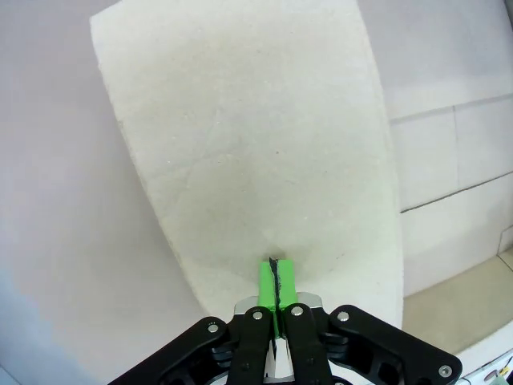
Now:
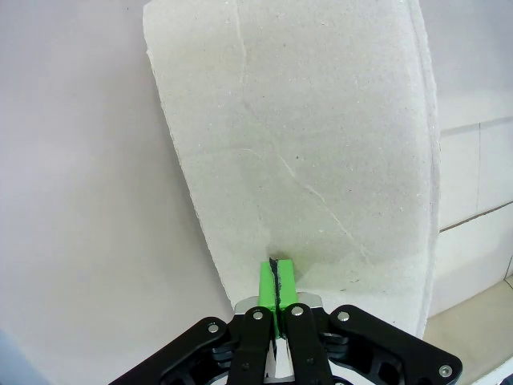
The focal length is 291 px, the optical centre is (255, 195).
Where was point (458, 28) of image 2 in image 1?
[425, 24]
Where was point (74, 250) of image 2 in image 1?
[106, 231]
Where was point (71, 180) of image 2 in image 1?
[104, 171]
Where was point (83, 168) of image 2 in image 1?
[115, 160]
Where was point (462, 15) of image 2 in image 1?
[430, 12]
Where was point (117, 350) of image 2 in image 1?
[142, 323]
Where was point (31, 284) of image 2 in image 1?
[65, 266]
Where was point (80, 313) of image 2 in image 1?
[109, 289]
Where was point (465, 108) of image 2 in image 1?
[437, 94]
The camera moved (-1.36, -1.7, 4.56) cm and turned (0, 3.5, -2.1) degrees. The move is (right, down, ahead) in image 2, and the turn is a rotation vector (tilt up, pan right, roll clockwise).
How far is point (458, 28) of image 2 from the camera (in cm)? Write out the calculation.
Match in image 1: (425, 24)
Lens distortion: too large to triangulate
Estimated depth ≈ 16.3 cm
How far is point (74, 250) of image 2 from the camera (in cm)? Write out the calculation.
Match in image 1: (106, 231)
Lens distortion: too large to triangulate
Estimated depth ≈ 21.6 cm
